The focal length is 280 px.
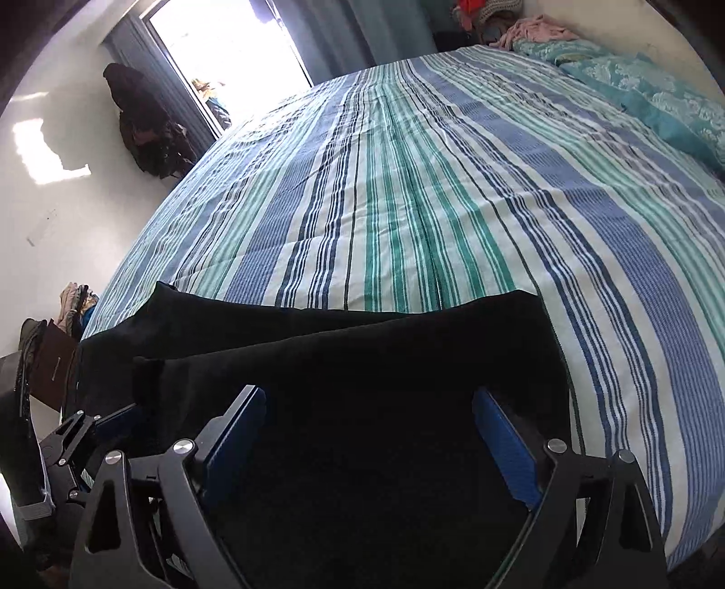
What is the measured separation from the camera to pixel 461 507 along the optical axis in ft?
0.315

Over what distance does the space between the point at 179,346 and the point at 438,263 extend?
0.720ft

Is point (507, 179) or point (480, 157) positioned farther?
point (480, 157)

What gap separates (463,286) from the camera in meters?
0.165

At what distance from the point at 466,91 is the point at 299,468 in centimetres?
71.4

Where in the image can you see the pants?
(363, 363)

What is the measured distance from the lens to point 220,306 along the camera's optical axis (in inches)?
7.99

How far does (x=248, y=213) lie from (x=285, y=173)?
104 millimetres

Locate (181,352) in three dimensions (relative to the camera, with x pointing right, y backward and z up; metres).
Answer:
(-0.156, -0.196, -0.034)

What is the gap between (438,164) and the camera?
0.905 ft

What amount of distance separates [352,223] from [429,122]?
29.1cm

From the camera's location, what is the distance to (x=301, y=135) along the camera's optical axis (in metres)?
0.531

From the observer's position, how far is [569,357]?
0.118 m

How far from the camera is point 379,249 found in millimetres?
212

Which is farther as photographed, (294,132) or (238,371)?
(294,132)

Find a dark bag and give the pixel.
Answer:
[141,127]

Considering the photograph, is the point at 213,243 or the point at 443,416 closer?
the point at 443,416

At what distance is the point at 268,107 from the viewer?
1208mm

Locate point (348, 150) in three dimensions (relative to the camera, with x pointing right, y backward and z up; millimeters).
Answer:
(-28, -379, 250)
